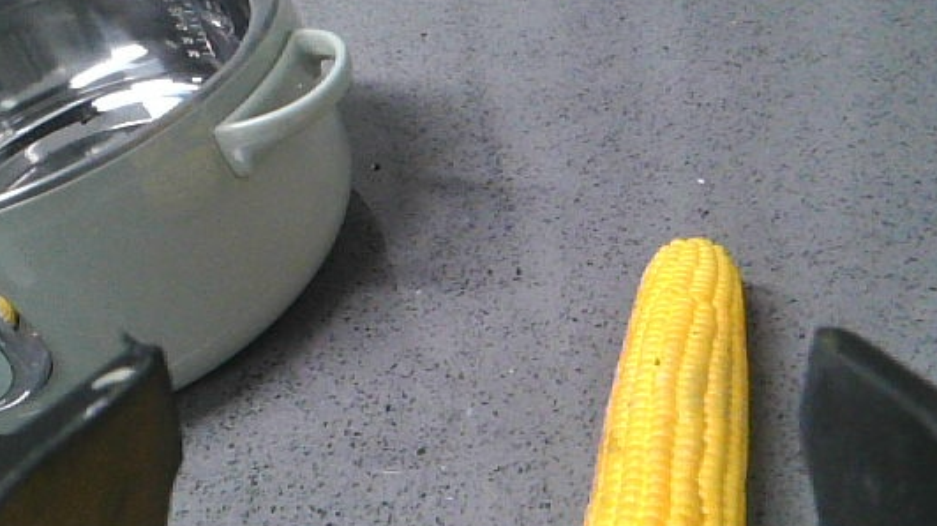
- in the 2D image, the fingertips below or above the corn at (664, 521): above
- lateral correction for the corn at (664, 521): right
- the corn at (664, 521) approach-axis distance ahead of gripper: 0.105 metres
